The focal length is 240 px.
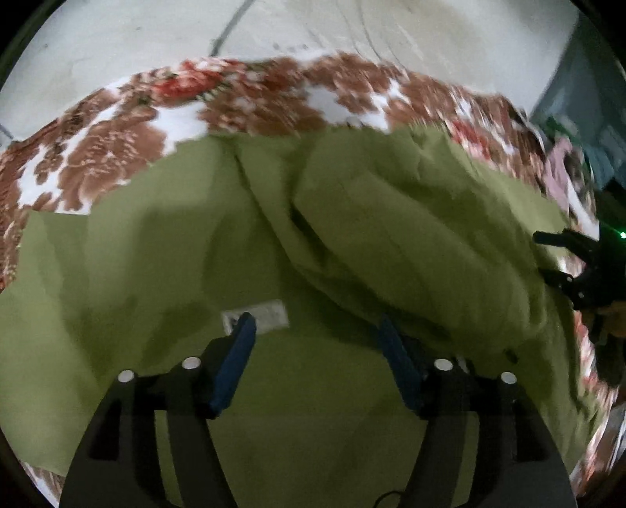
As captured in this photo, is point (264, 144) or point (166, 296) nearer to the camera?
point (166, 296)

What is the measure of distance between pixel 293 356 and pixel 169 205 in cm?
18.7

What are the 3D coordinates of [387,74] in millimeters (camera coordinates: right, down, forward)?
(177, -435, 442)

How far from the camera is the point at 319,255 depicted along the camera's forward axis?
8.22 inches

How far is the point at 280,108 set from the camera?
13.86 inches

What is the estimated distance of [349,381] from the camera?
0.162 m

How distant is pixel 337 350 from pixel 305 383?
0.036m

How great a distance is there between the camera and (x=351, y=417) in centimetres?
14.6

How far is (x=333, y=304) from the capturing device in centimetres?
19.3

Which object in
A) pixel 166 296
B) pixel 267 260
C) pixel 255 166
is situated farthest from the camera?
pixel 255 166

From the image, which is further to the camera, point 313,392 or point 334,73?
point 334,73

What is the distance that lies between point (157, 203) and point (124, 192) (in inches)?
2.34

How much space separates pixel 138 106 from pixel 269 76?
10.13 inches

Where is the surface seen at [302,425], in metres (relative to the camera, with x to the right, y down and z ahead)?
(-0.008, 0.120, 0.138)

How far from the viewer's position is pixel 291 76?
1.287 ft

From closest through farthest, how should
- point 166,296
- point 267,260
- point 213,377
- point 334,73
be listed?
point 213,377 → point 166,296 → point 267,260 → point 334,73

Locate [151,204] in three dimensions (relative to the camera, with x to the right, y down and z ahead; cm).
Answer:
(-16.8, -5.2, 20.6)

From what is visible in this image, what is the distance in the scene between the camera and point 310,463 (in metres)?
0.122

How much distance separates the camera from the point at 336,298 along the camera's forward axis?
19.4 cm

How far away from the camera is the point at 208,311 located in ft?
0.550

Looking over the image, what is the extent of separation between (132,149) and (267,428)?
0.377 metres

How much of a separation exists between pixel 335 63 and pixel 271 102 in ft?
0.723

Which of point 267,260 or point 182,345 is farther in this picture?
point 267,260
